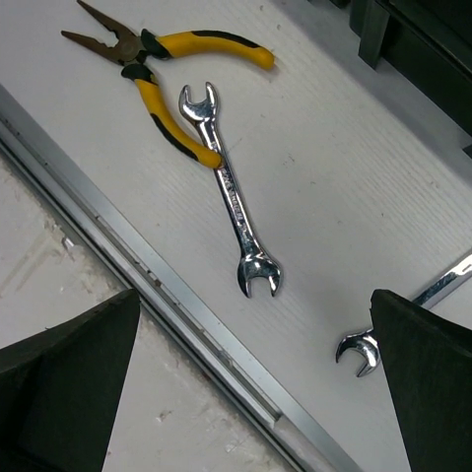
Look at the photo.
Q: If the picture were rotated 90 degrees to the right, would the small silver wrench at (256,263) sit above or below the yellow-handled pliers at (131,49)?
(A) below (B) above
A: A
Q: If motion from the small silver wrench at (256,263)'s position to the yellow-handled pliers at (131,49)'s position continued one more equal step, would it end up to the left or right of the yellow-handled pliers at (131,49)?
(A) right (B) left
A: B
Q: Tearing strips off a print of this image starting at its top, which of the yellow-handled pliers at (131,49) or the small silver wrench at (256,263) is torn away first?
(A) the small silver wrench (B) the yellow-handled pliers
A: B
